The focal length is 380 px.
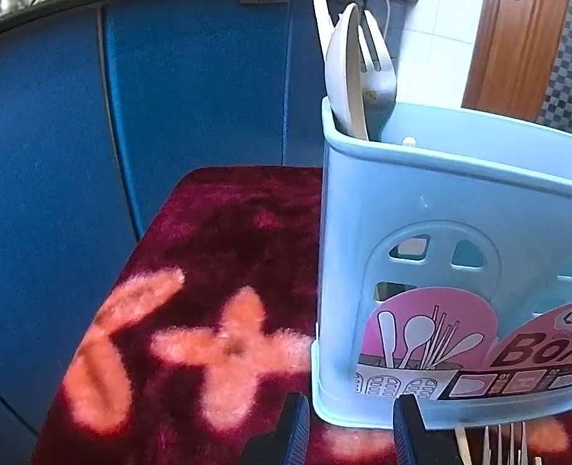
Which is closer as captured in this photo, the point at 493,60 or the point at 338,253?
the point at 338,253

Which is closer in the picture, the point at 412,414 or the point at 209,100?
the point at 412,414

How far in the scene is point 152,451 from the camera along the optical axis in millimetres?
155

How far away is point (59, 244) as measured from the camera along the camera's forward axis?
1.764 ft

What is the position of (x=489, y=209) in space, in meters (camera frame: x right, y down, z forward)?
(0.056, -0.008, 0.097)

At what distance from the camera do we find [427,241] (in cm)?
10.8

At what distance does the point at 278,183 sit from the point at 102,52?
1.259ft

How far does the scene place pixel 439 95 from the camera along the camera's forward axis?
4.629ft

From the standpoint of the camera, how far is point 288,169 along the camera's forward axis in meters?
0.41

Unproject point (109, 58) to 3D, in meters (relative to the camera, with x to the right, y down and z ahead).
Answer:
(-0.278, -0.275, 0.499)

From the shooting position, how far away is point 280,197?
1.165 ft

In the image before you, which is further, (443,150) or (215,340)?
(215,340)

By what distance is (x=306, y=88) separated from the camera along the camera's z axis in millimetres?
985

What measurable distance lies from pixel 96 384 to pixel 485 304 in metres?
0.20

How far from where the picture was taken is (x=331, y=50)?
0.368ft

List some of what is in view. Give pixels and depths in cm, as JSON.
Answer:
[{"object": "glossy printed paper label", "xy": [510, 352], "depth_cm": 12.7}, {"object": "shiny metal fork", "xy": [377, 68], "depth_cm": 13.9}]

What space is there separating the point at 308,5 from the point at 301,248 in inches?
31.34

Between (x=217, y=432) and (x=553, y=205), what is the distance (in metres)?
0.17
